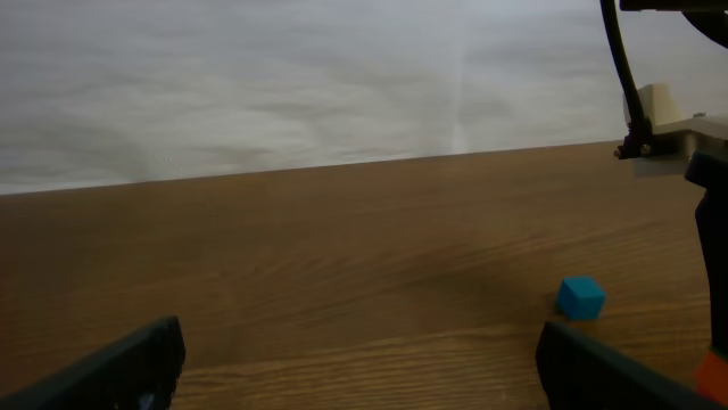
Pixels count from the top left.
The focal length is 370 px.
Side of the blue cube with respect to the end effector: left or right? -> right
How much does the wrist need to advance for the fingertips to be even with the blue cube? Round it. -> 19 centimetres
